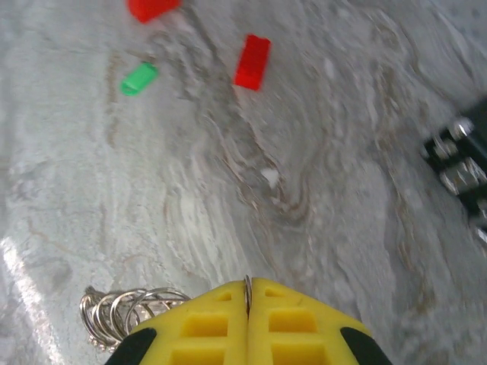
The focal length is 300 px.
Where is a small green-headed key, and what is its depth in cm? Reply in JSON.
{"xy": [139, 78], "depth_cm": 32.5}
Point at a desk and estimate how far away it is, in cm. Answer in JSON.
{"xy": [342, 190], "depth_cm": 32.4}
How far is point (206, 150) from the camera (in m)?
0.31
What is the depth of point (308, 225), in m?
0.30
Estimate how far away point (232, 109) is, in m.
0.34
